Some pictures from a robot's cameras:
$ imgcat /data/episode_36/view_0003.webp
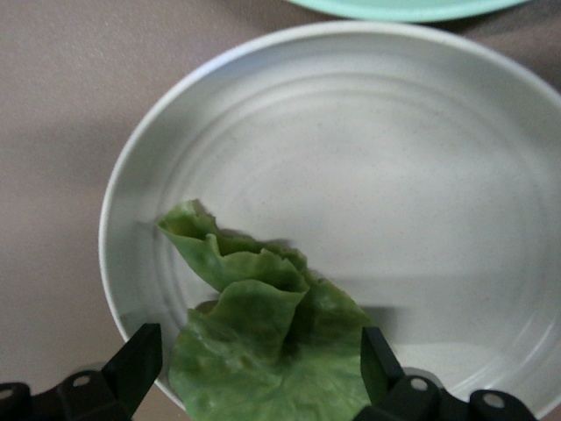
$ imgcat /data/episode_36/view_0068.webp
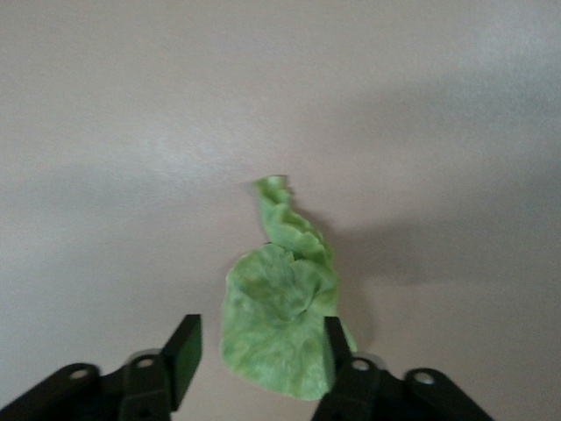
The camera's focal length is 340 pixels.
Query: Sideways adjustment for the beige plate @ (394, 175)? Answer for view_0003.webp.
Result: Right 2.1 inches.
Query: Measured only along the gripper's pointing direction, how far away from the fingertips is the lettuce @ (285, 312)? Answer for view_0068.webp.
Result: 2.6 inches.
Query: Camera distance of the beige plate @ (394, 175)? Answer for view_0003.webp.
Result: 5.1 inches.
